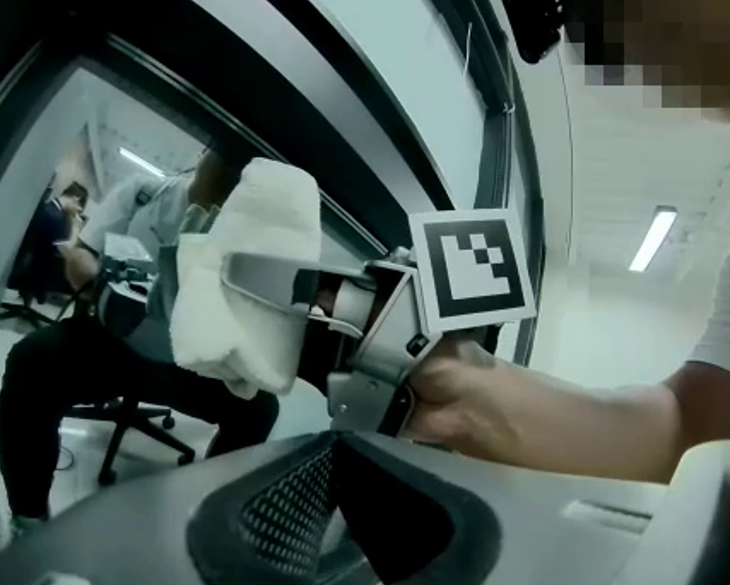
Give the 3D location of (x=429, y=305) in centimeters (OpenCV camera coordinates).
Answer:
(3.6, 0.7, 14.3)

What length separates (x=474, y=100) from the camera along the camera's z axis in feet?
2.622

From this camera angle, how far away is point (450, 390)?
15.9cm

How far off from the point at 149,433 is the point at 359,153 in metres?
1.219

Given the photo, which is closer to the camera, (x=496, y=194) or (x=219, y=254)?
(x=219, y=254)

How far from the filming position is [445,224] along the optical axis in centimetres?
15.0

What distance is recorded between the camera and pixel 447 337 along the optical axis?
161 mm

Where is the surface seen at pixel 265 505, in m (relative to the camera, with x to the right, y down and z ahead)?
(-0.027, 0.060, 0.056)

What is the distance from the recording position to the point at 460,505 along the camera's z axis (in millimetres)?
52

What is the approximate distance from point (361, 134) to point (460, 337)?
218mm

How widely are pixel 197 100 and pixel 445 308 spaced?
0.970ft

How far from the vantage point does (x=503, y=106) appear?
2.753 feet

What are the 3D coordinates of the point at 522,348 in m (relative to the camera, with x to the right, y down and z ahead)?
(1.381, 0.468, 2.074)

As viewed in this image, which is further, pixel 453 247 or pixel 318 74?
pixel 318 74

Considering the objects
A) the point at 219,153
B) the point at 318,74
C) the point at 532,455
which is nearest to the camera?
the point at 532,455

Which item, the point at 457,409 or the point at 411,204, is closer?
the point at 457,409

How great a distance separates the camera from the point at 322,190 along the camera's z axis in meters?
0.314

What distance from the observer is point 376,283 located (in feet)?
0.500

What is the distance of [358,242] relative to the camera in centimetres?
43.6

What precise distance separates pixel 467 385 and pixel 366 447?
97 mm

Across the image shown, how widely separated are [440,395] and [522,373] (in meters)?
0.059

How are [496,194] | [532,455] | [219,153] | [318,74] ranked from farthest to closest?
[496,194]
[219,153]
[318,74]
[532,455]

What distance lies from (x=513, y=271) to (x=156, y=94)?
37.4 cm
